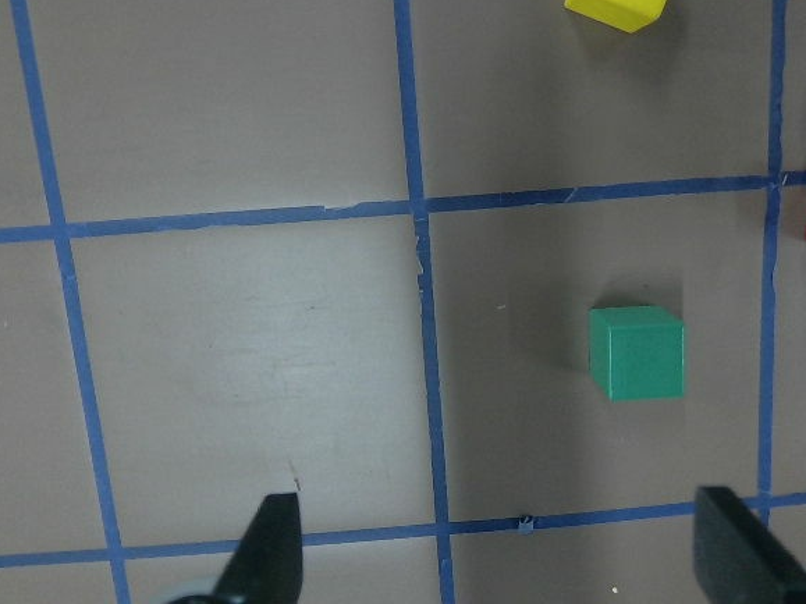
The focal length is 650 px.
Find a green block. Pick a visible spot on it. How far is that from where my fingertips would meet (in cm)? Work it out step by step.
Where the fingertips would meet: at (492, 504), depth ≈ 16.0 cm
Green block: at (638, 343), depth ≈ 40.7 cm
Ahead = object depth − fingertip depth = 40.7 − 16.0 = 24.7 cm
Right of the fingertips ≈ 11.1 cm
Down from the fingertips ≈ -1.3 cm
Total distance = √(ahead² + right² + down²) = √(24.7² + 11.1² + (-1.3)²) = 27.1 cm
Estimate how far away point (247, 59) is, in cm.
41.5
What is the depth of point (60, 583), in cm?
47.8
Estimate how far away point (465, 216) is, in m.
0.44
